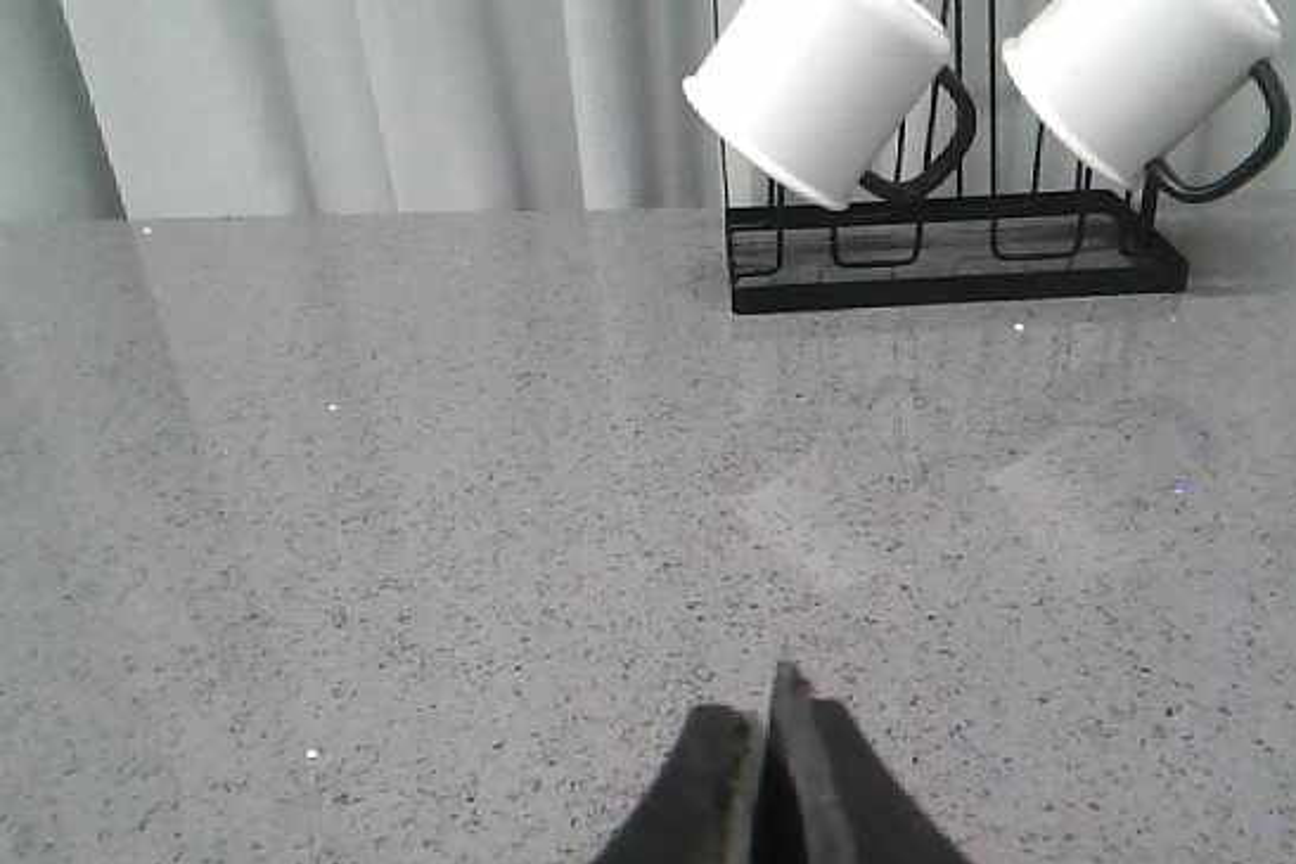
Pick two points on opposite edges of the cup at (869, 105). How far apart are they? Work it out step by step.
True size ≈ 13.0 cm
Edge pixels: (693, 105), (972, 105)
Size in pixels = 972 - 693 = 279 px
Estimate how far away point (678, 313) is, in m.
0.576
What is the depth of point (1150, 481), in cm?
42.0
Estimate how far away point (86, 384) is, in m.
0.524
